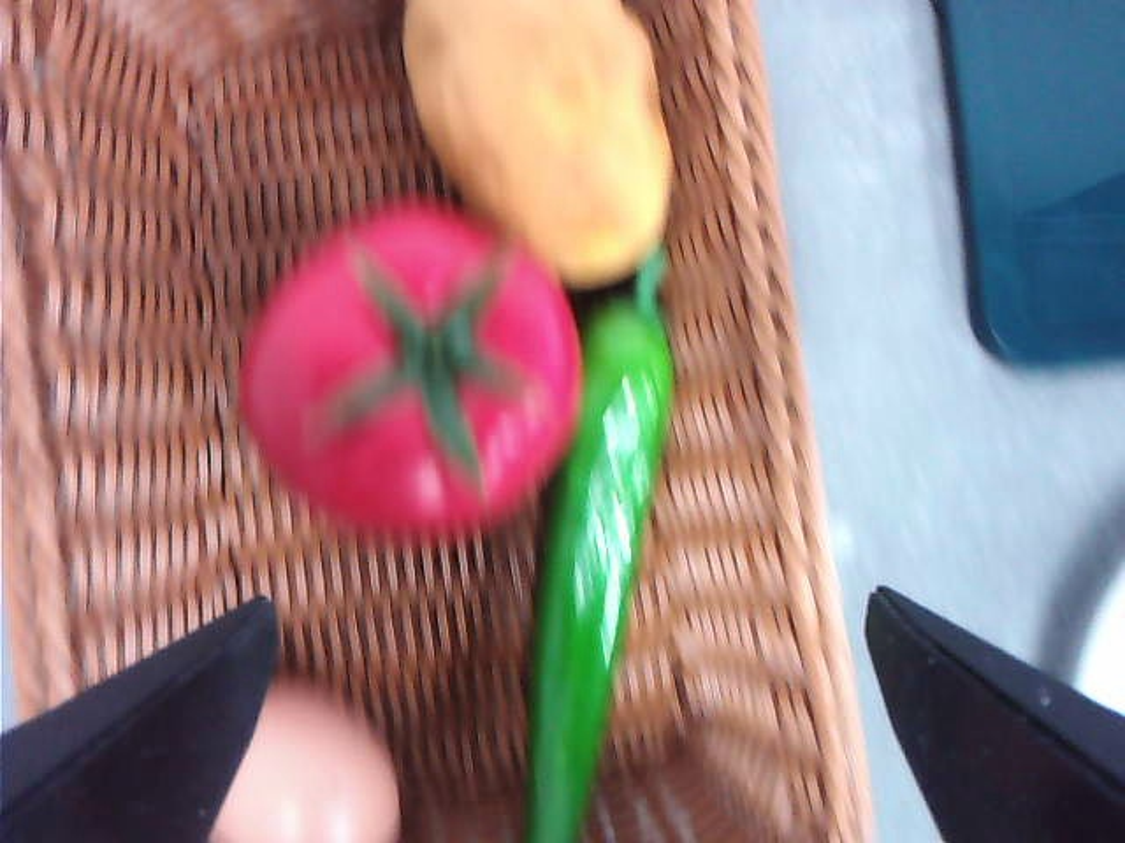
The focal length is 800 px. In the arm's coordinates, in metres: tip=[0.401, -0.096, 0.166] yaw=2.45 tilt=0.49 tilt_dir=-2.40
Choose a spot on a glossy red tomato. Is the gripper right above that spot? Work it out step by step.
Glossy red tomato: pixel (413, 364)
Going straight down, the gripper lands at: (553, 573)
Offset right in the image: about -0.034 m
Offset up in the image: about 0.050 m
Image right, in the arm's axes = (cos(yaw), sin(yaw)) = (cos(2.45), sin(2.45)) = (-0.770, 0.638)
Image up, in the arm's axes = (-sin(yaw), cos(yaw)) = (-0.638, -0.770)
Move = offset right * image right + offset up * image up = -0.034 * (-0.770, 0.638) + 0.050 * (-0.638, -0.770) = (-0.006, -0.060) m
New position = tip + move = (0.401, -0.096) + (-0.006, -0.060) = (0.395, -0.156) m
Length of the move = sqrt((-0.006)^2 + (-0.060)^2) = 0.060 m
Lined up (within 0.02 m)? 0.060 >= 0.02, so no
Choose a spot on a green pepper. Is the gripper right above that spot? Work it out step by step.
Green pepper: pixel (598, 527)
Going straight down, the gripper lands at: (553, 573)
Offset right in the image: about 0.012 m
Offset up in the image: about 0.012 m
Image right, in the arm's axes = (cos(yaw), sin(yaw)) = (cos(2.45), sin(2.45)) = (-0.770, 0.638)
Image up, in the arm's axes = (-sin(yaw), cos(yaw)) = (-0.638, -0.770)
Move = offset right * image right + offset up * image up = 0.012 * (-0.770, 0.638) + 0.012 * (-0.638, -0.770) = (-0.017, -0.002) m
New position = tip + move = (0.401, -0.096) + (-0.017, -0.002) = (0.384, -0.098) m
Length of the move = sqrt((-0.017)^2 + (-0.002)^2) = 0.017 m
Lined up (within 0.02 m)? 0.017 < 0.02, so yes
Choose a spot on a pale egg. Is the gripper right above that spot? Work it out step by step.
Pale egg: pixel (308, 773)
Going straight down, the gripper lands at: (553, 573)
Offset right in the image: about -0.064 m
Offset up in the image: about -0.049 m
Image right, in the arm's axes = (cos(yaw), sin(yaw)) = (cos(2.45), sin(2.45)) = (-0.770, 0.638)
Image up, in the arm's axes = (-sin(yaw), cos(yaw)) = (-0.638, -0.770)
Move = offset right * image right + offset up * image up = -0.064 * (-0.770, 0.638) + (-0.049) * (-0.638, -0.770) = (0.081, -0.003) m
New position = tip + move = (0.401, -0.096) + (0.081, -0.003) = (0.482, -0.099) m
Length of the move = sqrt(0.081^2 + (-0.003)^2) = 0.081 m
Lined up (within 0.02 m)? 0.081 >= 0.02, so no
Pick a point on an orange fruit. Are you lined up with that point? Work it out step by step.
Orange fruit: pixel (537, 125)
Going straight down, the gripper lands at: (553, 573)
Offset right in the image: about -0.006 m
Offset up in the image: about 0.112 m
Image right, in the arm's axes = (cos(yaw), sin(yaw)) = (cos(2.45), sin(2.45)) = (-0.770, 0.638)
Image up, in the arm's axes = (-sin(yaw), cos(yaw)) = (-0.638, -0.770)
Move = offset right * image right + offset up * image up = -0.006 * (-0.770, 0.638) + 0.112 * (-0.638, -0.770) = (-0.067, -0.090) m
New position = tip + move = (0.401, -0.096) + (-0.067, -0.090) = (0.334, -0.186) m
Length of the move = sqrt((-0.067)^2 + (-0.090)^2) = 0.112 m
Lined up (within 0.02 m)? 0.112 >= 0.02, so no
